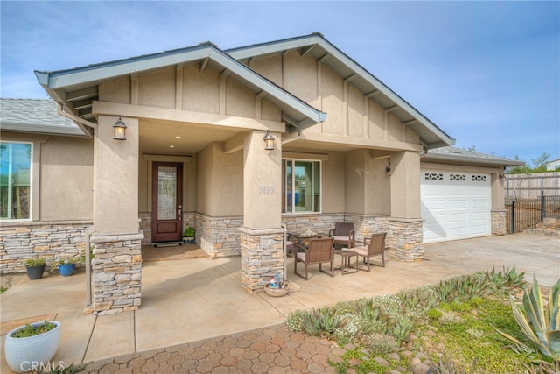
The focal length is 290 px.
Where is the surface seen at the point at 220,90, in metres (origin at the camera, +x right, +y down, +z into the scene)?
(-1.04, -1.70, 5.16)

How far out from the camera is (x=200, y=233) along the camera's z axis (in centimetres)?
943

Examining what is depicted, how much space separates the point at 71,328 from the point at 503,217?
1536 centimetres

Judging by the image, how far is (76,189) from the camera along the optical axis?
23.4 feet

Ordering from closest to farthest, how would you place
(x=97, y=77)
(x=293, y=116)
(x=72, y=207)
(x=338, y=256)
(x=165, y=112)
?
1. (x=97, y=77)
2. (x=165, y=112)
3. (x=293, y=116)
4. (x=72, y=207)
5. (x=338, y=256)

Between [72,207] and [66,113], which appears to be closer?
[66,113]

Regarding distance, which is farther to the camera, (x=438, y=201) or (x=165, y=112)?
(x=438, y=201)

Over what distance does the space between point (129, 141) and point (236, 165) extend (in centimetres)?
406

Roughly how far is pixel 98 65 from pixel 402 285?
639cm

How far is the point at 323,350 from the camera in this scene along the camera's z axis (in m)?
3.35

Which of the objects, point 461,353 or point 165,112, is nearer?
point 461,353

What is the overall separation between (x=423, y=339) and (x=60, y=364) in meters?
3.94

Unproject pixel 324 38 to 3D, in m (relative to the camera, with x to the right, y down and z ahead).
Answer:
(1.00, -3.34, 6.61)

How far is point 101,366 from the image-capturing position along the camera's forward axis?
2.98 metres

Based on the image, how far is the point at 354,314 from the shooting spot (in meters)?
4.11

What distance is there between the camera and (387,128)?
7680 mm

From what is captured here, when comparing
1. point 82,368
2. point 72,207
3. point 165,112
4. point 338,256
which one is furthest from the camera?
point 338,256

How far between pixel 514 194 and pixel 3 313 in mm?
22732

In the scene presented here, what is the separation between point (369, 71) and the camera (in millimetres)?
6875

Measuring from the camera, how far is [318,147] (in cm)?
923

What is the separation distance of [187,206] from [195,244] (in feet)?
4.47

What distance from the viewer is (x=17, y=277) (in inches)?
253

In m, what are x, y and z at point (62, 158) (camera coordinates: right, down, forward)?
(-5.23, -0.67, 7.04)
